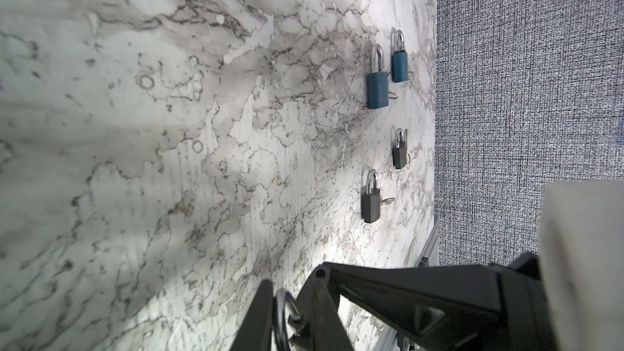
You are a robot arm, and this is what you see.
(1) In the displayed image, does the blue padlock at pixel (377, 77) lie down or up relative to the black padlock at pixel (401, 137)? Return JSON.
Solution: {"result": "up"}
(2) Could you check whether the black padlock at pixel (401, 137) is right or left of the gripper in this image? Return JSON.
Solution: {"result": "right"}
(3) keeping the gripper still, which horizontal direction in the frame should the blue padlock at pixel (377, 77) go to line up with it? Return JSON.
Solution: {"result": "left"}
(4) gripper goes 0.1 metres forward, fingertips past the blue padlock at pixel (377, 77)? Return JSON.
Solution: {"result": false}
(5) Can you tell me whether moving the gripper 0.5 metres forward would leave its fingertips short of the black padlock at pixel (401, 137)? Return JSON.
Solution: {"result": false}
